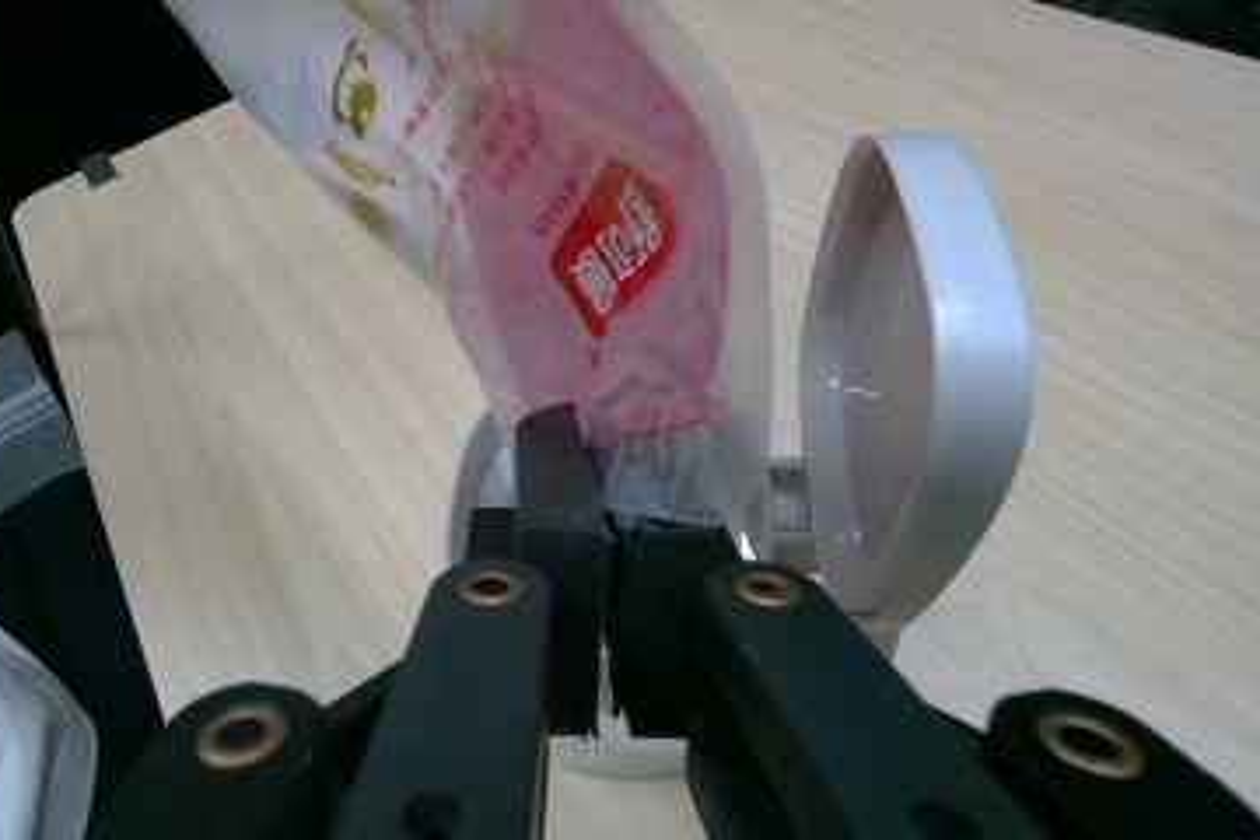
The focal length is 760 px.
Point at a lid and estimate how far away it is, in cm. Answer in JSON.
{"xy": [873, 334], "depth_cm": 15.6}
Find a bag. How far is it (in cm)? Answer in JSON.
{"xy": [519, 131], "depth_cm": 11.0}
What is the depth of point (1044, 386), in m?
0.29
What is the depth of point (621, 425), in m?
0.10
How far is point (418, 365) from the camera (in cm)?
36.4
